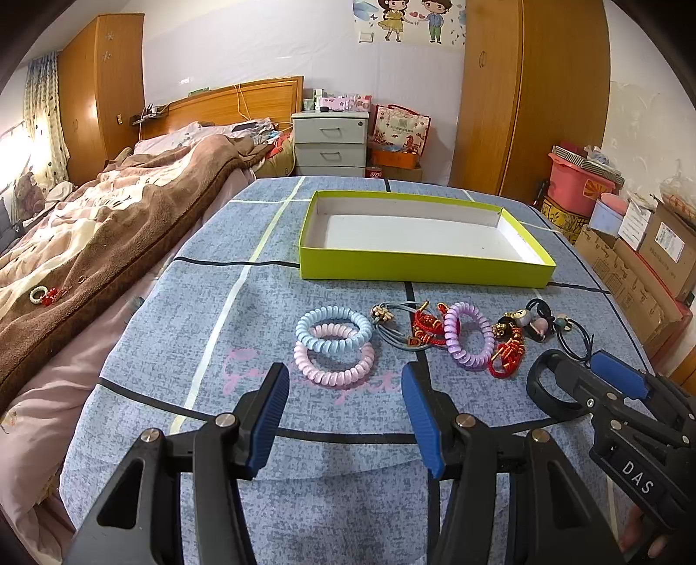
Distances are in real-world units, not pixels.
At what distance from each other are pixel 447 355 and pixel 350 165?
1368mm

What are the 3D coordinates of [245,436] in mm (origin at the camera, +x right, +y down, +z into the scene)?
(-30, 42, 70)

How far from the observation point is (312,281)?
0.803 feet

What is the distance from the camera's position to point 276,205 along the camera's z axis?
367mm

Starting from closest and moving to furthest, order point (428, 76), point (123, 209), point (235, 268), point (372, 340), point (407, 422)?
point (407, 422) < point (372, 340) < point (235, 268) < point (123, 209) < point (428, 76)

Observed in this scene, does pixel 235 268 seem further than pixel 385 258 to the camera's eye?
Yes

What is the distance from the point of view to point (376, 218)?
0.342 metres

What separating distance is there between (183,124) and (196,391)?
7.163 ft

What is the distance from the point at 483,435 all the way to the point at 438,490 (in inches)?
3.10

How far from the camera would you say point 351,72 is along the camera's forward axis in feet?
4.186

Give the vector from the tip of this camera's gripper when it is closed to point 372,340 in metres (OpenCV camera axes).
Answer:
(0.022, -0.004, 0.067)

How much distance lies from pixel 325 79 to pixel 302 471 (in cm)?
195.3

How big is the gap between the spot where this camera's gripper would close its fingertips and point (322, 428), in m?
0.045

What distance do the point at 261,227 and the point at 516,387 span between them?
0.319 metres

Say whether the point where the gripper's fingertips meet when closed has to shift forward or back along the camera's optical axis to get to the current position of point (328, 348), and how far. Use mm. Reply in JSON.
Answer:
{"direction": "forward", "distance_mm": 41}

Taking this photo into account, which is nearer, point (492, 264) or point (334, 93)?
point (492, 264)

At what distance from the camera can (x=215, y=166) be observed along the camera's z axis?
68.0 centimetres

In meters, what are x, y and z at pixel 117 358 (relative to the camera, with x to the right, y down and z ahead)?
(-0.191, 0.050, 0.161)

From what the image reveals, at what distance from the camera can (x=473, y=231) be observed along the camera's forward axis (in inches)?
13.02

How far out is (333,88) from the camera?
1362 millimetres

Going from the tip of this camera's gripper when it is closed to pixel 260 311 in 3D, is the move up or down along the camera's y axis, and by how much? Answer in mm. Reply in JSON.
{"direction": "up", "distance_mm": 25}

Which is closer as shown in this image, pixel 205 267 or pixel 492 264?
pixel 492 264

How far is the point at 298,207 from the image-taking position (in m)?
0.362

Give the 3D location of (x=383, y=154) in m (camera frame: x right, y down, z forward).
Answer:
(0.245, -0.890, 1.461)

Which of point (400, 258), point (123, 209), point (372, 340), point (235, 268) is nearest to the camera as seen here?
point (372, 340)

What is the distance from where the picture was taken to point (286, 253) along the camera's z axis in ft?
0.903

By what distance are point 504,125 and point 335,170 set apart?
90.5 cm
